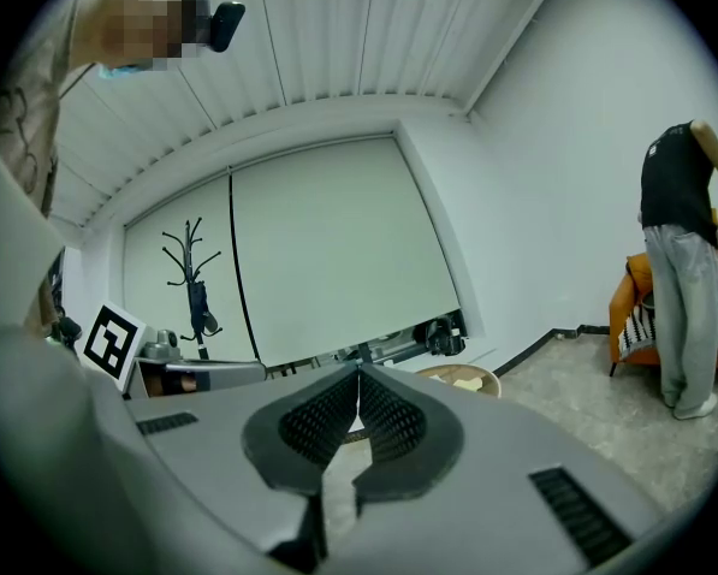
(1) is pixel <482, 366> further away than 2 m from cam
(A) No
(B) Yes
Solution: (A) No
(2) How far back from the lens is pixel <441, 233>?
(A) 0.73 m
(B) 1.45 m
(C) 0.37 m
Solution: (B) 1.45 m
(3) Range to pixel <383, 322>?
(A) 2.91 m
(B) 0.67 m
(C) 1.39 m
(D) 6.06 m
Solution: (C) 1.39 m
